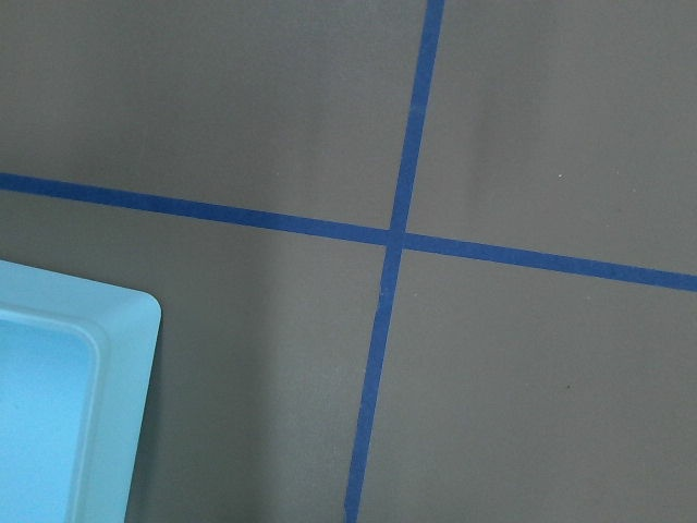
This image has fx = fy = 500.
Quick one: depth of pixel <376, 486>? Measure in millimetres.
Roughly 335 mm.
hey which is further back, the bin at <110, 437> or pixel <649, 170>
Pixel <649, 170>.
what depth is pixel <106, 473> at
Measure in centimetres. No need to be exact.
Roughly 26 cm.
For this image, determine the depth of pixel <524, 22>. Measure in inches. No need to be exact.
Roughly 12 in.
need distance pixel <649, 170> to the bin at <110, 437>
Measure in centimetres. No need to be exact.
Roughly 34 cm.
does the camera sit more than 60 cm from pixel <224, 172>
No.
